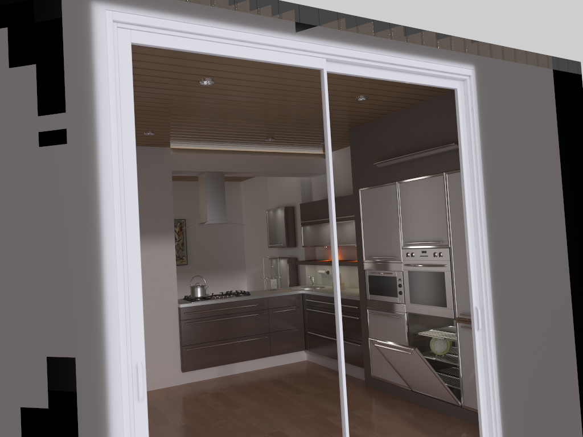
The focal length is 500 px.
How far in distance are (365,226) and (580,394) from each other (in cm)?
237

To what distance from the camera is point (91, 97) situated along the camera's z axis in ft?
7.01

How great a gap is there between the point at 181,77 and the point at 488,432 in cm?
308

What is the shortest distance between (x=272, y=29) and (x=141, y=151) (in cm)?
345

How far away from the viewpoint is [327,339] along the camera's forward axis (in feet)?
19.5

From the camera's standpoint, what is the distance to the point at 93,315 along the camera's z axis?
2.09 metres

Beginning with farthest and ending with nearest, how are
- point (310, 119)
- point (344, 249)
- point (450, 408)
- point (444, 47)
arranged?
point (344, 249) → point (310, 119) → point (450, 408) → point (444, 47)

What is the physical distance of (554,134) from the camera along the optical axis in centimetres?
368

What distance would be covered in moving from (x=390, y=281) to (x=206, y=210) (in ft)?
7.93

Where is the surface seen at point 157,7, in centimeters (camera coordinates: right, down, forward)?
(-61, -96, 230)

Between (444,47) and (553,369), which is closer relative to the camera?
(444,47)

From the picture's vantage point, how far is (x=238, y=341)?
5947 millimetres

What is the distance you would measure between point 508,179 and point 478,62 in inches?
31.5

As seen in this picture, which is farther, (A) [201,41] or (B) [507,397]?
(B) [507,397]

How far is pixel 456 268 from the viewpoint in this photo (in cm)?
415

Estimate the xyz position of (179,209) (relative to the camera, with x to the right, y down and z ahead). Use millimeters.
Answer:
(-1955, -164, 8823)

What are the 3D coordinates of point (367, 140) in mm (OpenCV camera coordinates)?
(770, -788, 5117)

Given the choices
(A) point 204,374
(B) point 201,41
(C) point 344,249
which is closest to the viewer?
(B) point 201,41

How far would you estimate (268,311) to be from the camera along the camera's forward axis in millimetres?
6194

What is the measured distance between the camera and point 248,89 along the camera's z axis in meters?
3.77

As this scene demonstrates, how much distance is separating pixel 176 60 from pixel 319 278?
454 cm

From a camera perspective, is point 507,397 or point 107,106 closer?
point 107,106

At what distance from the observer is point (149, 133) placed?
5055mm
